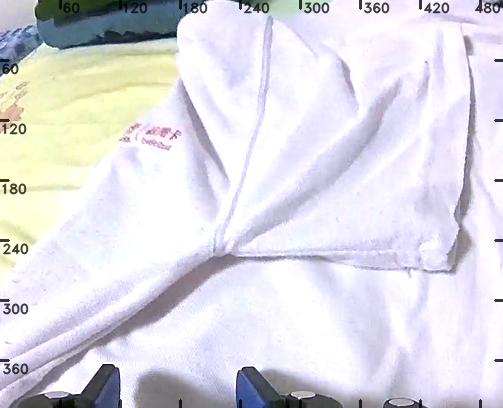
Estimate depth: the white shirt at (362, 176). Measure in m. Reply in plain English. Somewhere near 0.214 m.
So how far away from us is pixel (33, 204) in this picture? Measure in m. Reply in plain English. About 0.273 m.
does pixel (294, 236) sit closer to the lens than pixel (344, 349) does No
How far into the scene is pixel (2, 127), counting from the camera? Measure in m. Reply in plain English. The camera is 0.371 m from pixel (2, 127).
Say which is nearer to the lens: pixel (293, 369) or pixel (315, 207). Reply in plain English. Pixel (293, 369) is nearer.
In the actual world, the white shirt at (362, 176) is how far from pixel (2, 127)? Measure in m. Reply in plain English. I'd say 0.331 m.
